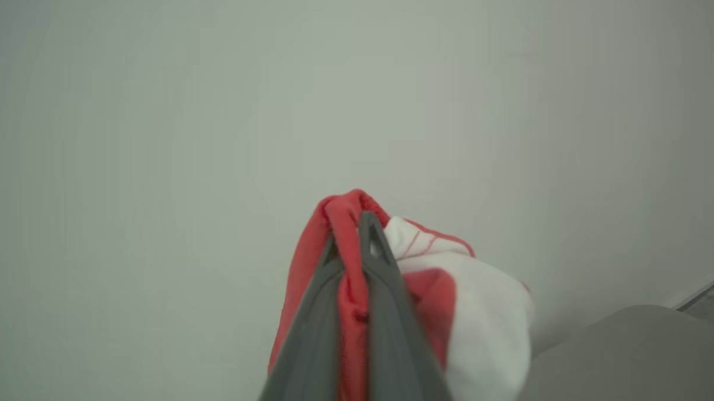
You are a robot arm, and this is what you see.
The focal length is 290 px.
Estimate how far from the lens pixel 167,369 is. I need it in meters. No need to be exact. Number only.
0.37
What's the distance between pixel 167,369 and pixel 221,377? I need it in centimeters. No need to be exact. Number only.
8
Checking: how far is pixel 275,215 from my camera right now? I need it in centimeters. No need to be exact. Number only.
41
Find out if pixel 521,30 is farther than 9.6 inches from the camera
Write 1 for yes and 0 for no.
1
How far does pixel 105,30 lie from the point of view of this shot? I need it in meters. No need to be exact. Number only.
0.33
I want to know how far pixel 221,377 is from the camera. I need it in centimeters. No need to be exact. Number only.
40
